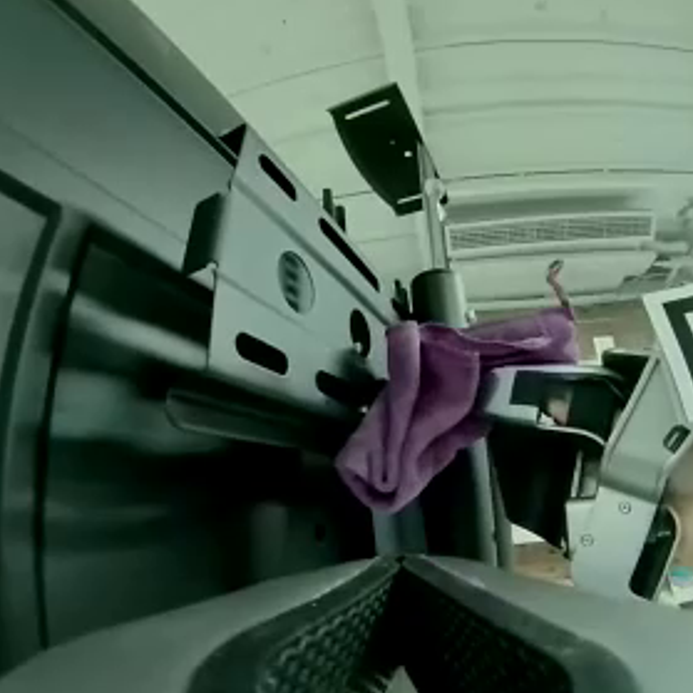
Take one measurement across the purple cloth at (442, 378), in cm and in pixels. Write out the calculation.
Actual size ≈ 13.1 cm
Edges: (338, 467), (514, 318)
Size in the image = √((514 − 338)² + (467 − 318)²) = 231 px
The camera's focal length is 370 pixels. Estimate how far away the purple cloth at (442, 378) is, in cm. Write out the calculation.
Distance from the camera = focal length × actual size ÷ size in the image = 370 × 13.1 ÷ 231 = 21.0 cm
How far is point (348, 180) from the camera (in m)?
1.92
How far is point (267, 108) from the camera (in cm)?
144.1
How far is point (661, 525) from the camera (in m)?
0.14
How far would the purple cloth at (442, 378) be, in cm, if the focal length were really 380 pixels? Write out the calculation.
Distance from the camera = focal length × actual size ÷ size in the image = 380 × 13.1 ÷ 231 = 21.5 cm
